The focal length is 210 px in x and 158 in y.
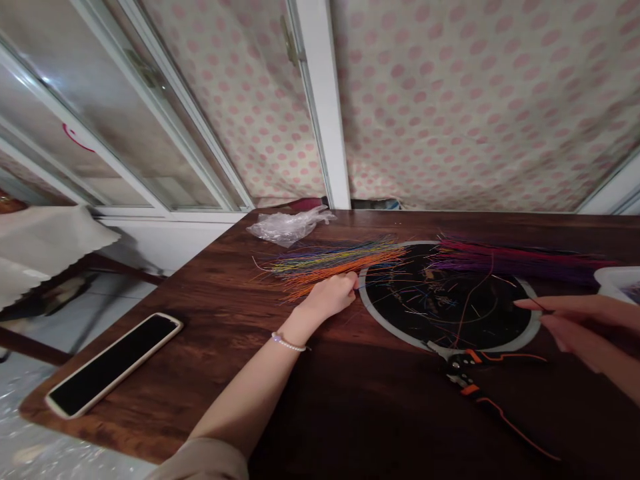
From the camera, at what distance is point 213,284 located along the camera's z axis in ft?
1.573

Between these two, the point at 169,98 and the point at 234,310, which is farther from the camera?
the point at 169,98

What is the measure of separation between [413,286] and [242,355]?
323 millimetres

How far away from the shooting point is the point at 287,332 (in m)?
0.280

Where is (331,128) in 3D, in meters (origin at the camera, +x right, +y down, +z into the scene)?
(0.029, -0.355, 0.498)

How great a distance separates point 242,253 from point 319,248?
7.74 inches

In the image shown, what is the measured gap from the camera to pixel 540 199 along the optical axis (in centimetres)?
60.1

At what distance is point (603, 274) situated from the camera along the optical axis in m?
0.278

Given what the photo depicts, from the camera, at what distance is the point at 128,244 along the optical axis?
52.79 inches

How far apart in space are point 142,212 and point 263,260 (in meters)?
0.801

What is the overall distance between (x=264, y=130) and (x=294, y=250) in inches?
17.91

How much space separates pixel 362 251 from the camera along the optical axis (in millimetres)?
471

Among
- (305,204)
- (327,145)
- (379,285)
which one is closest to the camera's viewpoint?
(379,285)

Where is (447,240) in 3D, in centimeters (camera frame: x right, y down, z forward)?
(28.4, 0.2, 43.4)

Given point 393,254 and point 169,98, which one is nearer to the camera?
point 393,254

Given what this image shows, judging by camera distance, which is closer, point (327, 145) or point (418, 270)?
point (418, 270)

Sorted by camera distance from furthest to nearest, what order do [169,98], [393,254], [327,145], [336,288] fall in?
[169,98] → [327,145] → [393,254] → [336,288]

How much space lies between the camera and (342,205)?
68.3cm

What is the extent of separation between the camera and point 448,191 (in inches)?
25.91

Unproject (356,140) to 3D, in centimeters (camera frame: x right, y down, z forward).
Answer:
(10.9, -39.1, 60.5)

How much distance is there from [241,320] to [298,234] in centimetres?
28.2

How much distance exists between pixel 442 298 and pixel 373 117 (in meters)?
0.598

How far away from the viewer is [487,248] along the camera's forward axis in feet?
1.302
